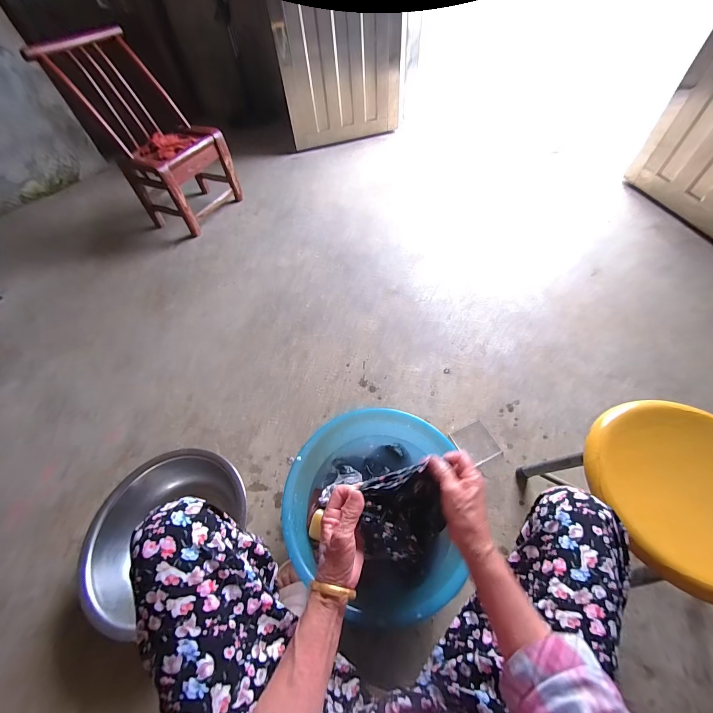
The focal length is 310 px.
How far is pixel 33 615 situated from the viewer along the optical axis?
69.6 centimetres

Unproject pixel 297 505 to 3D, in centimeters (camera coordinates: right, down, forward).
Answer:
(-12.6, 31.9, 65.4)

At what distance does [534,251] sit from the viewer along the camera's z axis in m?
1.258

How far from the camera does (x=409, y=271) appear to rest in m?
1.202

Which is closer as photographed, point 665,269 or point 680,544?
point 680,544

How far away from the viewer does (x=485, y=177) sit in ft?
5.261

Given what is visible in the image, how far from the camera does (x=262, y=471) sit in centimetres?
80.7

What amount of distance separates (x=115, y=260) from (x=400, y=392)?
1330 mm

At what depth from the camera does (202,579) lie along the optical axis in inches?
12.69

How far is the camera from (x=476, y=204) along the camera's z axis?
4.992 ft

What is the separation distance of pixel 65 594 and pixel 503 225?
1880 millimetres

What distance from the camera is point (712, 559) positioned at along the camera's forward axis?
425 millimetres

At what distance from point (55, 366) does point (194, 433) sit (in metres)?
0.573

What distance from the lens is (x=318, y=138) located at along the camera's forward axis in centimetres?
183.2

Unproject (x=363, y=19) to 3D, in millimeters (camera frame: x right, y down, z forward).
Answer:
(33, -1701, 1541)

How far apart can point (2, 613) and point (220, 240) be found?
1301 mm

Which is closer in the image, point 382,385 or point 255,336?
point 382,385

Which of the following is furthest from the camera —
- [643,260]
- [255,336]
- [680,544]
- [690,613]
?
[643,260]

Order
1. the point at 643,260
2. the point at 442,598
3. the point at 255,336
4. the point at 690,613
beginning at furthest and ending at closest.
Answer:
the point at 643,260 → the point at 255,336 → the point at 690,613 → the point at 442,598

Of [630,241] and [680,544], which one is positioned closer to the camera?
[680,544]

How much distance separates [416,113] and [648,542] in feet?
8.740

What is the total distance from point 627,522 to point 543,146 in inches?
81.00

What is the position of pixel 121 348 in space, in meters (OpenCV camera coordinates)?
(-0.846, -0.029, 1.096)
